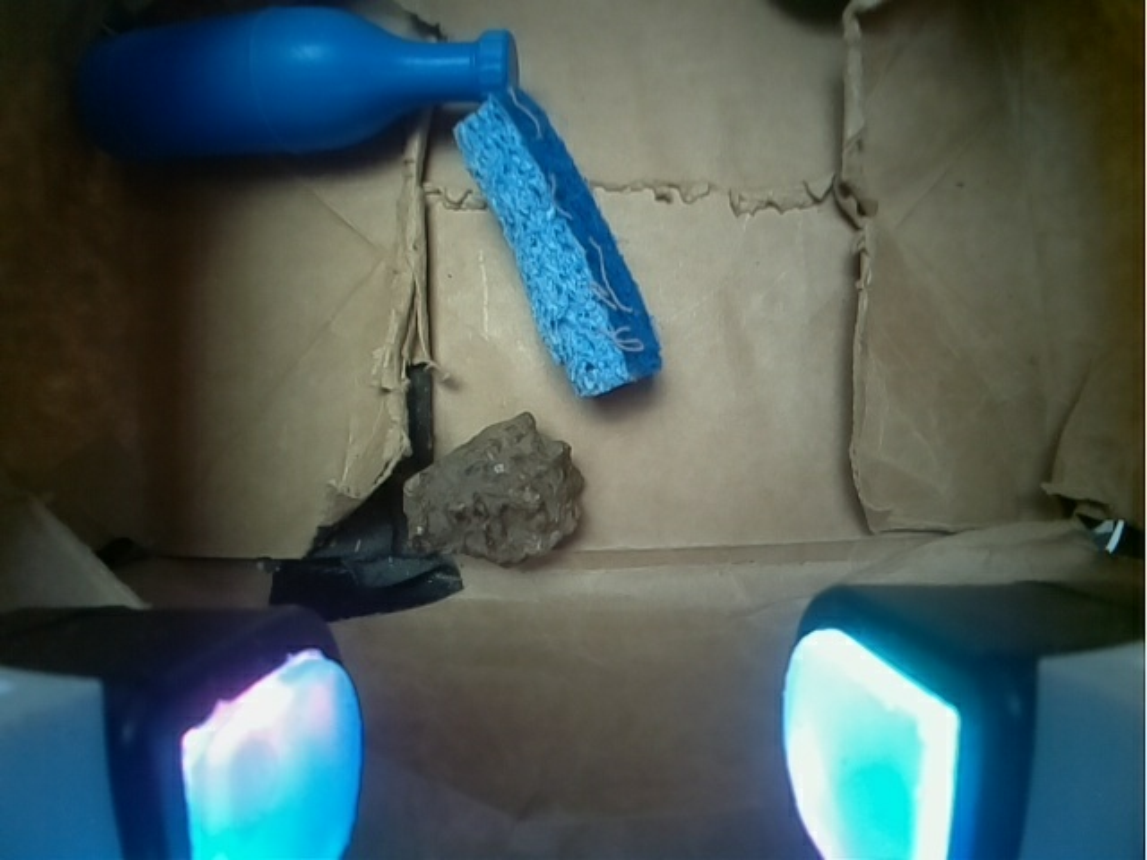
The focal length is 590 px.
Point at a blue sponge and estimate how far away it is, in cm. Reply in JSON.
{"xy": [561, 249], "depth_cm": 12.4}
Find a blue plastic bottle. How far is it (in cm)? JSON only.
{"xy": [269, 79], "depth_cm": 13.0}
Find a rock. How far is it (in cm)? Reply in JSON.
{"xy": [497, 490], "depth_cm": 12.7}
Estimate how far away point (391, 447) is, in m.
0.131
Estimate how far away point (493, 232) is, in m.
0.151
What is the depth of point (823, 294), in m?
0.143
